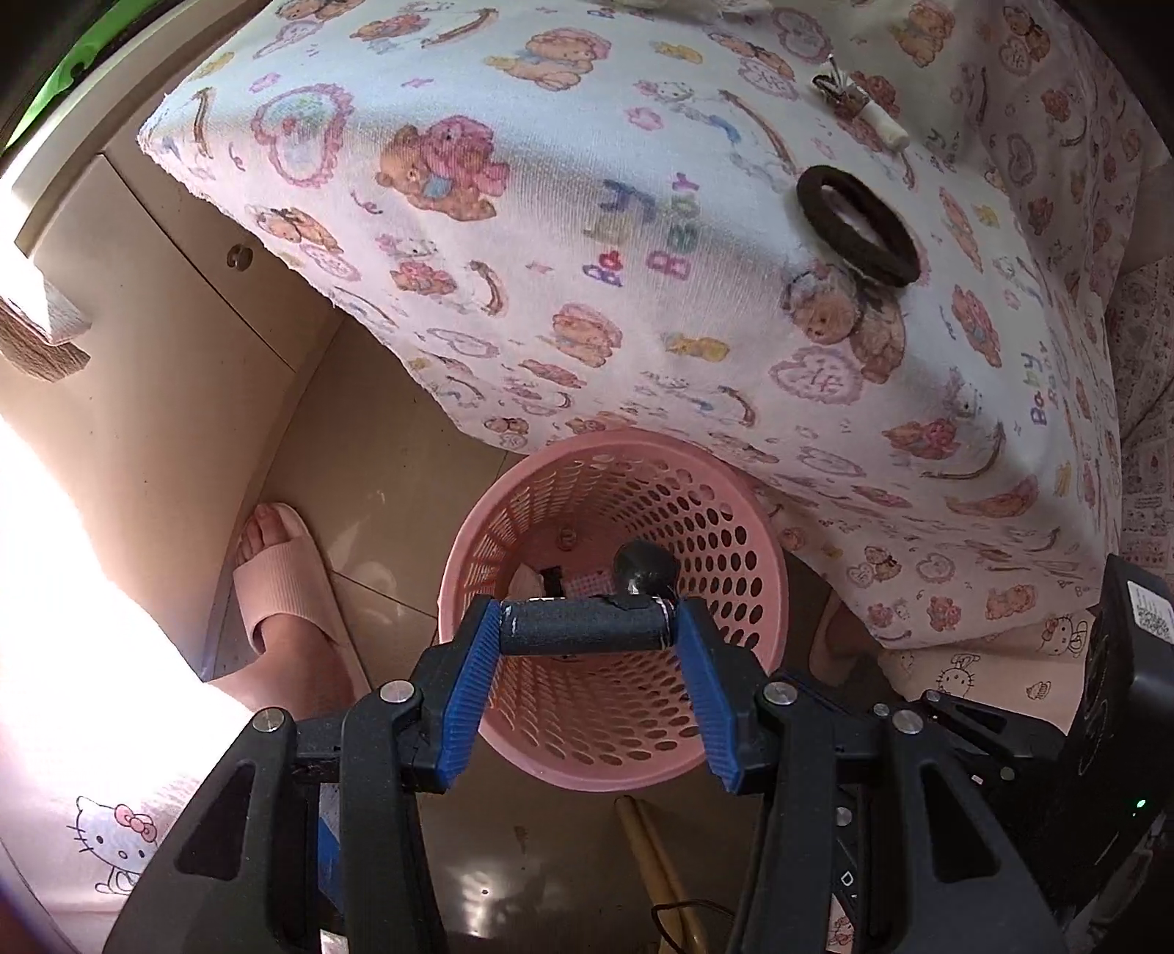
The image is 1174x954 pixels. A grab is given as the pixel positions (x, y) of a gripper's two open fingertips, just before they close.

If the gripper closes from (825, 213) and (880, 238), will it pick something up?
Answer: No

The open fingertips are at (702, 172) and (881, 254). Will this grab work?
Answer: No

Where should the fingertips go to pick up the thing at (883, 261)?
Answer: [[773, 146], [928, 323]]

